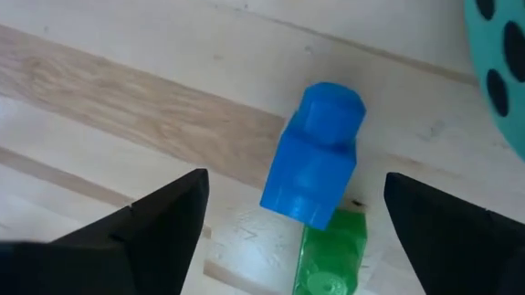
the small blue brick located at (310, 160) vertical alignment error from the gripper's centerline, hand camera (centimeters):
0.4 up
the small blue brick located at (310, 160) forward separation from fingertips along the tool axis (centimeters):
1.1
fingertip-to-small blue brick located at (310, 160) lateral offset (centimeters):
0.6 right
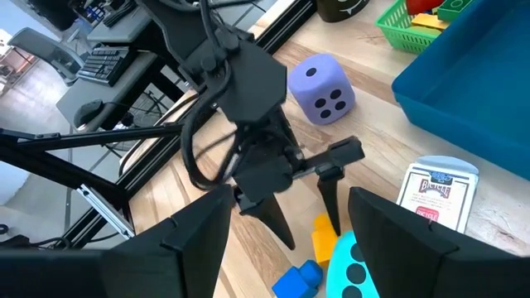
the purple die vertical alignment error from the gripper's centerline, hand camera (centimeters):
0.5 up
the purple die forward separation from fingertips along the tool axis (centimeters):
29.1
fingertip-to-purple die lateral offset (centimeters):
6.9 right
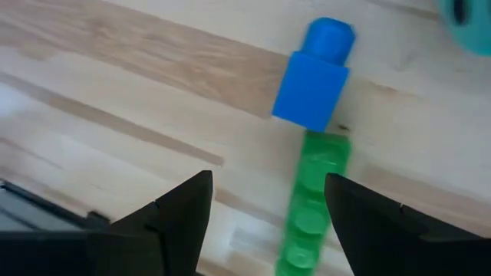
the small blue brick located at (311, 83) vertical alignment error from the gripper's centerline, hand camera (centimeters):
3.7 up
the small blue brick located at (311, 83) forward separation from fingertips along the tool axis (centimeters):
4.2
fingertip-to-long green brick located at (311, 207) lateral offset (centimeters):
3.1 right
